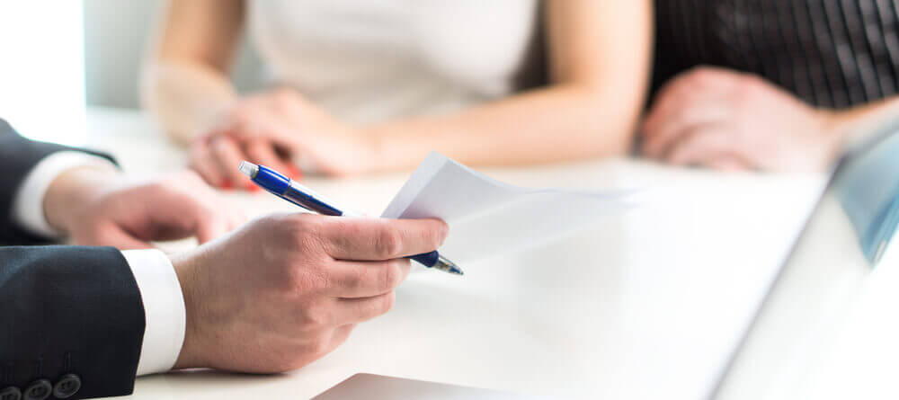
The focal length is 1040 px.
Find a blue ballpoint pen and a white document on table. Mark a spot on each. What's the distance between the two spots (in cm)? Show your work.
Blue ballpoint pen: pixel (323, 206), depth ≈ 59.2 cm
White document on table: pixel (495, 208), depth ≈ 62.3 cm
Offset in the image plane ≈ 10.0 cm
Depth offset = 62.3 - 59.2 = 3.1 cm
Distance = √(offset in the image plane² + depth offset²) = √(10.0² + 3.1²) = 10.5 cm
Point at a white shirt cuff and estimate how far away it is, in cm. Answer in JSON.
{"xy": [158, 309], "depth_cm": 57.7}
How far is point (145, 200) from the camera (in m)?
0.733
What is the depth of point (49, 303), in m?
0.560
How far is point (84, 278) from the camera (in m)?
0.572
